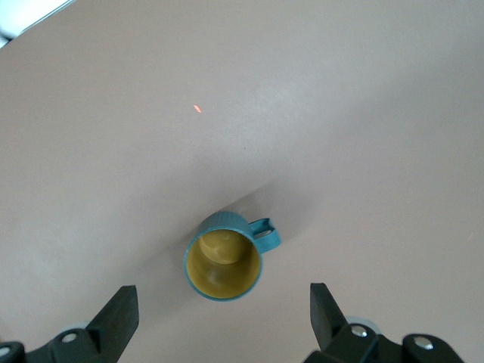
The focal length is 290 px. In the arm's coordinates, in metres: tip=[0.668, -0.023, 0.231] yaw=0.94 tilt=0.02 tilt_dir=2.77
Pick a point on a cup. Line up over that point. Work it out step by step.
Cup: at (222, 260)
Where the gripper would land: (234, 218)
Error right in the image ≈ -0.018 m
Error up in the image ≈ -0.067 m
Image right, in the arm's axes = (cos(yaw), sin(yaw)) = (cos(0.94), sin(0.94)) = (0.590, 0.808)
Image up, in the arm's axes = (-sin(yaw), cos(yaw)) = (-0.808, 0.590)
Move = error right · image right + error up · image up = -0.018 · (0.590, 0.808) + (-0.067) · (-0.808, 0.590) = (0.044, -0.054) m
New position = tip + move = (0.668, -0.023) + (0.044, -0.054) = (0.712, -0.077) m
Length of the move = √(0.044² + (-0.054)²) = 0.070 m
Already lined up (within 0.02 m)? 0.070 ≥ 0.02, so no
